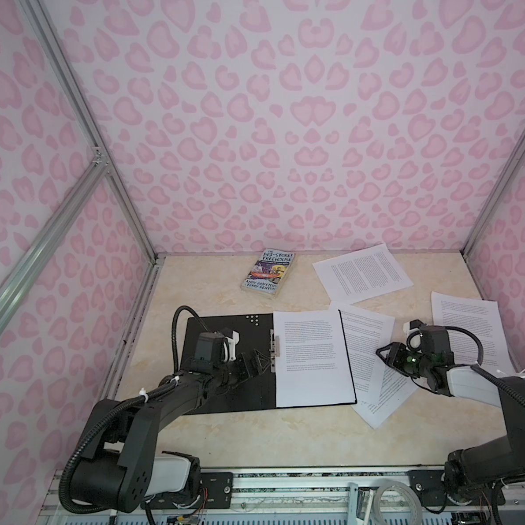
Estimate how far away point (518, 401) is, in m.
0.44
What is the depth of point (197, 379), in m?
0.65
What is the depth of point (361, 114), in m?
0.90
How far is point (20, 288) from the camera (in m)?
0.65
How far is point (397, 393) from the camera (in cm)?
89.3
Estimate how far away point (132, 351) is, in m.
1.00
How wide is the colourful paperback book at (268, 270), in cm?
14.0
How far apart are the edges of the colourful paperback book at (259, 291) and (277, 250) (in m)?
0.19
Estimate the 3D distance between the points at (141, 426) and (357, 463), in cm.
55.3
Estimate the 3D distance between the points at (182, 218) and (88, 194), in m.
0.33
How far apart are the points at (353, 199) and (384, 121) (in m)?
0.26
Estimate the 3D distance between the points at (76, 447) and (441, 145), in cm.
107.0
